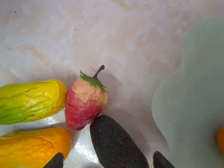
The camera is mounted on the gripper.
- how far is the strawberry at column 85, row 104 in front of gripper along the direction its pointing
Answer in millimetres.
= 46
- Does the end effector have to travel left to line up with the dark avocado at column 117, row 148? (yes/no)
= No.
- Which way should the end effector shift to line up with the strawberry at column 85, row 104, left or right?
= left
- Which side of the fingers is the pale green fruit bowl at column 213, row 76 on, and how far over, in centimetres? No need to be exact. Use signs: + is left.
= -16
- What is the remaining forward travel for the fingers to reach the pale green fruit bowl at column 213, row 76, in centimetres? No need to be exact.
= 10
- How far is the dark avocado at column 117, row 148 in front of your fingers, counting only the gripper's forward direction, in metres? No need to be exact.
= 0.03
